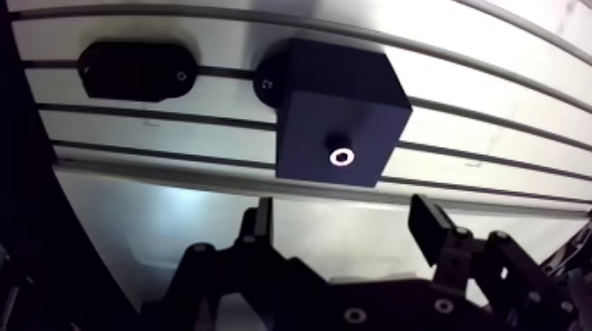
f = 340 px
**The dark block at (x=339, y=110) and the base ear at (x=267, y=83): how much farther off is the second one?**
5 cm.

**Estimate, in the real 3D scene, the distance from the dark block at (x=339, y=110) to the base ear at (x=267, y=83).**
8 cm.

**What's the z-distance of the bolt at (x=341, y=157) from the camera?**
22 cm.

**Compute the depth of pixel (x=320, y=261) in camera coordinates.**
45 cm.

